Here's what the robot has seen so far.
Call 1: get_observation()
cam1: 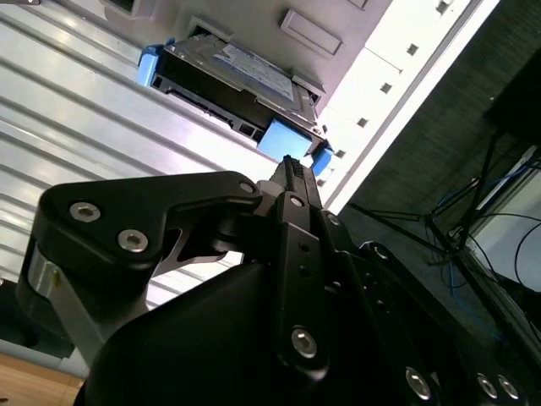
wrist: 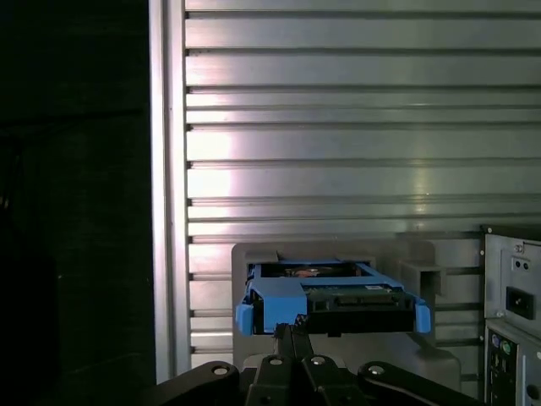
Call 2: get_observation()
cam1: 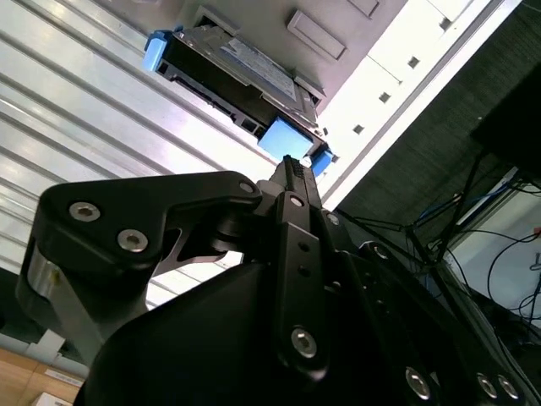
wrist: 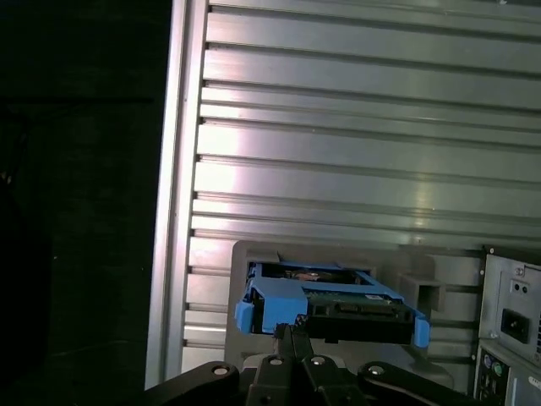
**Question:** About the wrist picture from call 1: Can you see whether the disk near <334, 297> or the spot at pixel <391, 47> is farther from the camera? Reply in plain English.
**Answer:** The spot at pixel <391, 47> is further.

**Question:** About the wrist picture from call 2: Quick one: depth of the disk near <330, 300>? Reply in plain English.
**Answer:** Its depth is about 8.3 inches.

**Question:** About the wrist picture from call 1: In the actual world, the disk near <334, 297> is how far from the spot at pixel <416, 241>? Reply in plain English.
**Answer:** About 7.6 inches, straight-line.

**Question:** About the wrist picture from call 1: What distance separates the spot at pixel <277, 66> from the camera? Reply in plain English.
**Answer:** Close to 14.0 inches.

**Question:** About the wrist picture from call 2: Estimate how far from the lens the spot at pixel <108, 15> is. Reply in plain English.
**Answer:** I'd say 45.3 inches.

